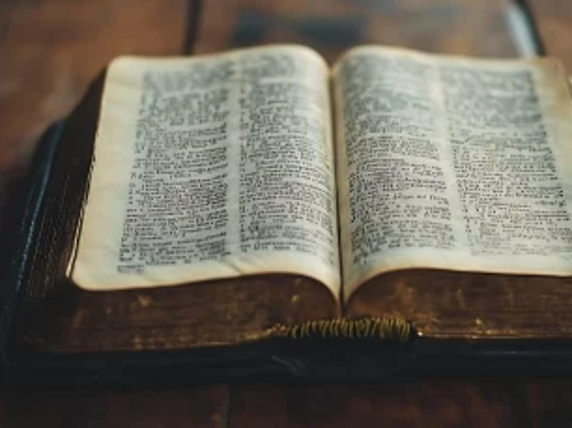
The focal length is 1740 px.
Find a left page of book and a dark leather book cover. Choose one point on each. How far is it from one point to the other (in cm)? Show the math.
Left page of book: at (212, 172), depth ≈ 86.2 cm
Dark leather book cover: at (352, 352), depth ≈ 80.7 cm
Offset across the image ≈ 10.8 cm
Depth offset = 86.2 − 80.7 = 5.5 cm
Distance = √(offset across the image² + depth offset²) = √(10.8² + 5.5²) = 12.1 cm
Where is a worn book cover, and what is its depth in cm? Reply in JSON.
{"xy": [341, 225], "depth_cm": 83.2}
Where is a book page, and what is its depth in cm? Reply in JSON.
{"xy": [462, 167], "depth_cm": 87.3}
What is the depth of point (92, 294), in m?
0.787
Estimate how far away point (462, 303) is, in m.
0.801
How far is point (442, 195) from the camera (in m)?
0.846
